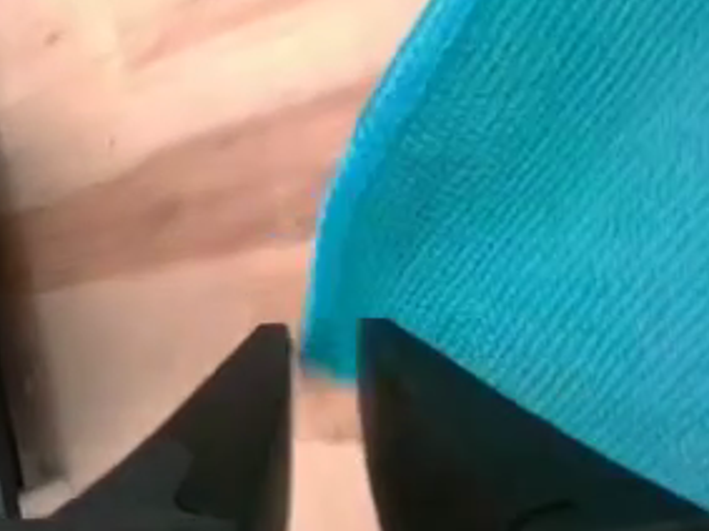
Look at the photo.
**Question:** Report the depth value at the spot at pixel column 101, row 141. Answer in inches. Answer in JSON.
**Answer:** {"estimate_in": 7.9}

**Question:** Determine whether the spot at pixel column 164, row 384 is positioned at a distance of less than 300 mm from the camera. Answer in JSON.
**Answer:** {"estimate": true}

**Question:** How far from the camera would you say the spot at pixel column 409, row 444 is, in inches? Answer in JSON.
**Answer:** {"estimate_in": 3.3}

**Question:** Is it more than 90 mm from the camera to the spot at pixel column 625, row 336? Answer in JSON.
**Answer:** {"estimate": true}

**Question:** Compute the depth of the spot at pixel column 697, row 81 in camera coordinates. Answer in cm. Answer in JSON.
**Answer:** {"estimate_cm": 12.6}

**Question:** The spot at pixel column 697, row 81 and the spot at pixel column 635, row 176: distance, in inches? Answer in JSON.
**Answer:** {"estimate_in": 0.6}

